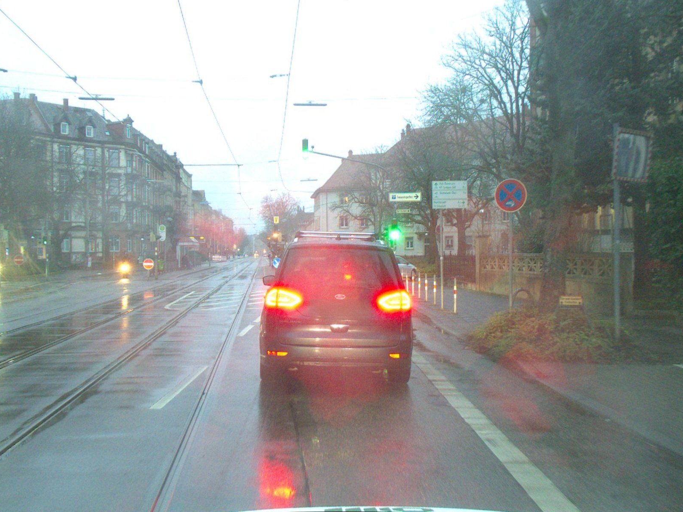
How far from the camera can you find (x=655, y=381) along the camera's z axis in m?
8.67

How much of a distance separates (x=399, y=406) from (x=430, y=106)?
120 ft

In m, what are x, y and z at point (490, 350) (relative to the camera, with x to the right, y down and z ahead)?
(2.58, 1.56, 11.94)

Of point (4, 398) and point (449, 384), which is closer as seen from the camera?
point (4, 398)

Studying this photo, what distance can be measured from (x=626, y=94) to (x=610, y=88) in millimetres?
377

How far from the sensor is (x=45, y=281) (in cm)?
4690

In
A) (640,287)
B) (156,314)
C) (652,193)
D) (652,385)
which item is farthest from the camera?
(156,314)

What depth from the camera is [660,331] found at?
12960 millimetres

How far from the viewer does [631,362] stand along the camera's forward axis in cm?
977

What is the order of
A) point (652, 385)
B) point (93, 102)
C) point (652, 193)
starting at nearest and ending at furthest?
1. point (652, 385)
2. point (652, 193)
3. point (93, 102)

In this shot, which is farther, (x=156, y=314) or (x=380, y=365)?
(x=156, y=314)

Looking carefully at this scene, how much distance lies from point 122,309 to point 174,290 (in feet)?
10.6

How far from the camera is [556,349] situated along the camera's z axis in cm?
1031

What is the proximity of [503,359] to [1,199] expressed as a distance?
4871 centimetres

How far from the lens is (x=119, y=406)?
7.18m

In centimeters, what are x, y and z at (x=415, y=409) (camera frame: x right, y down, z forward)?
(78, 155, 730)

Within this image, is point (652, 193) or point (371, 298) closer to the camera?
point (371, 298)

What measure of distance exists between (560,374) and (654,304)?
298 inches

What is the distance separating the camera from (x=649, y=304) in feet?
52.4

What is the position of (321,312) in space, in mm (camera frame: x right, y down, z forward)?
(-218, 578, 7375)

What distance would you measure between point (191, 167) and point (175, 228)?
12.1ft

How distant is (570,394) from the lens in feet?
27.4

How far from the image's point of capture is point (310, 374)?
749 cm
